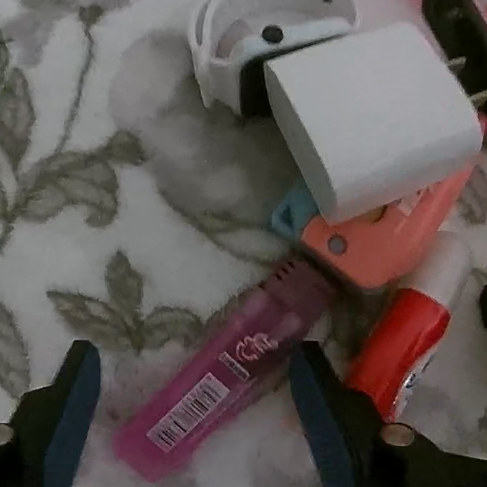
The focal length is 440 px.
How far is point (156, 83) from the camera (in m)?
0.139
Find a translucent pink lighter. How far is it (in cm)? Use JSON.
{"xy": [279, 310], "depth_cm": 12.0}
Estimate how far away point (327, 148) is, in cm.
8.9
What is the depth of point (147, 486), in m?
0.124
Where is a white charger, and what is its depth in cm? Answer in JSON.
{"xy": [375, 119], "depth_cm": 8.9}
